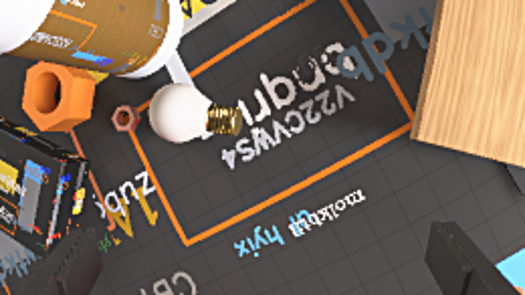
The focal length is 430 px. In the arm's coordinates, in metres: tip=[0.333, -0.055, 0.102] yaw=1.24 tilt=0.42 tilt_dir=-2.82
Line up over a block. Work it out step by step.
Block: at (489, 39)
Going straight down, the gripper lands at: (310, 200)
Gap right in the image ≈ 0.079 m
Gap up in the image ≈ 0.067 m
Image right, in the arm's axes = (cos(yaw), sin(yaw)) = (cos(1.24), sin(1.24)) = (0.325, 0.946)
Image up, in the arm's axes = (-sin(yaw), cos(yaw)) = (-0.946, 0.325)
Move = gap right × image right + gap up × image up = 0.079 × (0.325, 0.946) + 0.067 × (-0.946, 0.325) = (-0.038, 0.097) m
Goal = tip + move = (0.333, -0.055) + (-0.038, 0.097) = (0.295, 0.042) m
Length of the move = √((-0.038)² + 0.097²) = 0.104 m
Lined up before the move (within 0.02 m)? 0.104 ≥ 0.02, so no
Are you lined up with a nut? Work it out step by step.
Nut: at (132, 118)
Going straight down, the gripper lands at: (310, 200)
Gap right in the image ≈ -0.093 m
Gap up in the image ≈ 0.042 m
Image right, in the arm's axes = (cos(yaw), sin(yaw)) = (cos(1.24), sin(1.24)) = (0.325, 0.946)
Image up, in the arm's axes = (-sin(yaw), cos(yaw)) = (-0.946, 0.325)
Move = gap right × image right + gap up × image up = -0.093 × (0.325, 0.946) + 0.042 × (-0.946, 0.325) = (-0.070, -0.074) m
Goal = tip + move = (0.333, -0.055) + (-0.070, -0.074) = (0.263, -0.129) m
Length of the move = √((-0.070)² + (-0.074)²) = 0.102 m
Lined up (within 0.02 m)? 0.102 ≥ 0.02, so no
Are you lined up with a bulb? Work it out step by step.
Bulb: at (190, 114)
Going straight down, the gripper lands at: (310, 200)
Gap right in the image ≈ -0.049 m
Gap up in the image ≈ 0.042 m
Image right, in the arm's axes = (cos(yaw), sin(yaw)) = (cos(1.24), sin(1.24)) = (0.325, 0.946)
Image up, in the arm's axes = (-sin(yaw), cos(yaw)) = (-0.946, 0.325)
Move = gap right × image right + gap up × image up = -0.049 × (0.325, 0.946) + 0.042 × (-0.946, 0.325) = (-0.056, -0.033) m
Goal = tip + move = (0.333, -0.055) + (-0.056, -0.033) = (0.277, -0.088) m
Length of the move = √((-0.056)² + (-0.033)²) = 0.065 m
Lined up (within 0.02 m)? 0.065 ≥ 0.02, so no
